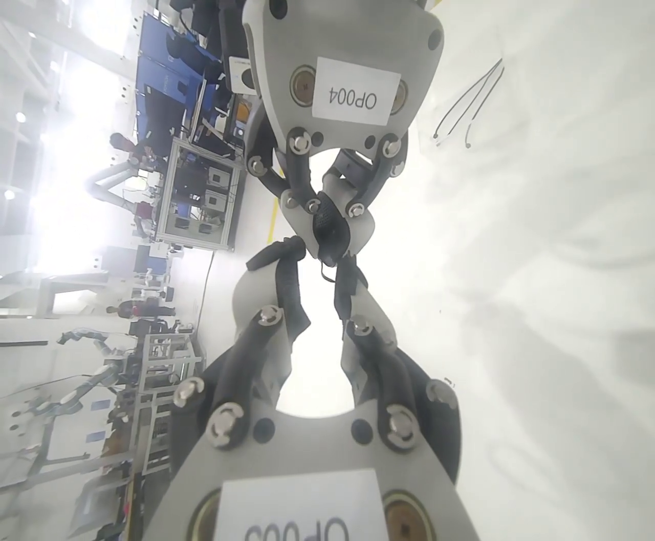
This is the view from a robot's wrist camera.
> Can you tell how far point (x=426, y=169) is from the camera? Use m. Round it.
Roughly 0.3m.
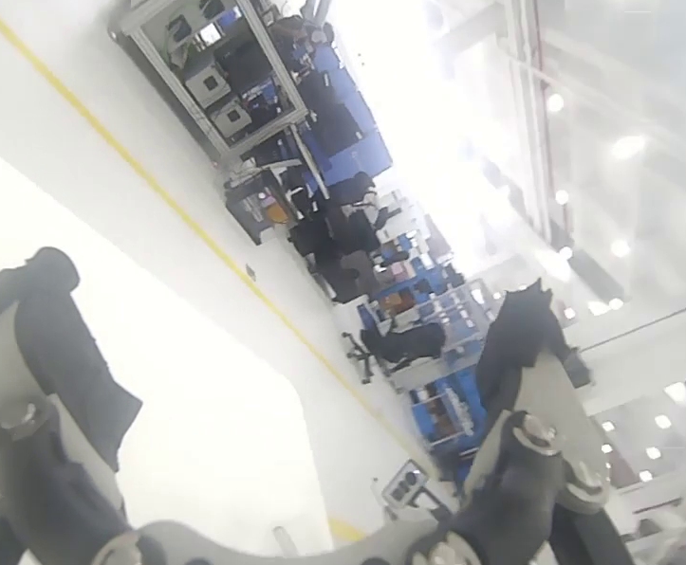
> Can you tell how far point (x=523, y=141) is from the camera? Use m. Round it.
Roughly 7.6m.
